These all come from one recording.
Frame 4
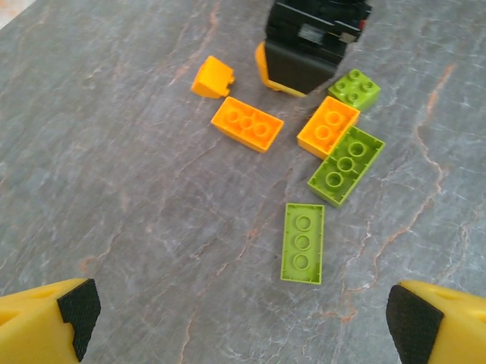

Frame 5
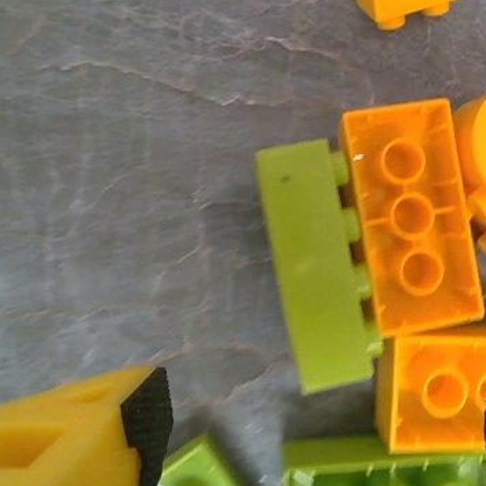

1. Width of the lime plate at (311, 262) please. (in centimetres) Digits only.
2.0
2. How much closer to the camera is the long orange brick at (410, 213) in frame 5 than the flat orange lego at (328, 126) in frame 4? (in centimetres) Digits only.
10.3
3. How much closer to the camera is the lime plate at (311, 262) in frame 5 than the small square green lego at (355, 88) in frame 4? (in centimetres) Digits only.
12.5
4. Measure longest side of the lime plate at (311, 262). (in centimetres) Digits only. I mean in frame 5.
6.4
